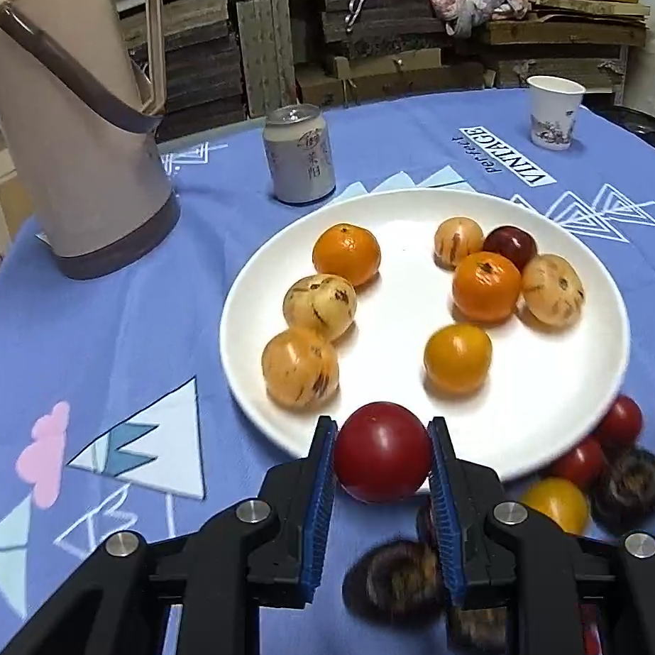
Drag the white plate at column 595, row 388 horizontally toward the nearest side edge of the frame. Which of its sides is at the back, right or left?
left
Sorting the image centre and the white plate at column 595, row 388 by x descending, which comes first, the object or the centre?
the object
